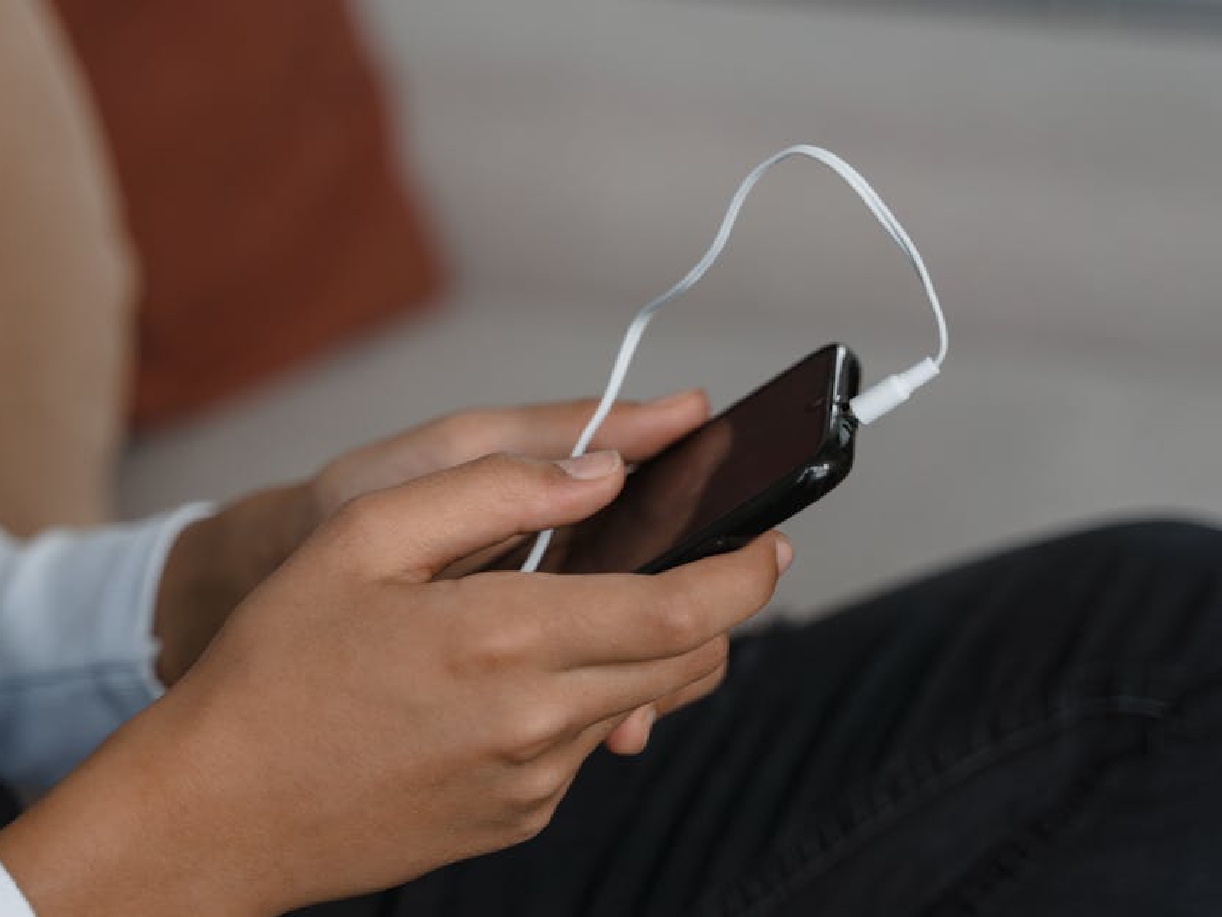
The black smartphone @ (726, 476) lies at roughly 60.9 cm from the camera.
The distance from the camera to the spot at (25, 594) is 75.3 cm.
From the viewpoint of this photo, the spot at (299, 676) is 58.1 cm away.
The spot at (520, 627) has a depth from the camera of 56.4 cm.
The estimated depth of the spot at (421, 717) from the camera is 57.3 cm.
The distance of the black smartphone @ (726, 476) from the spot at (421, 717) is about 10.5 cm.
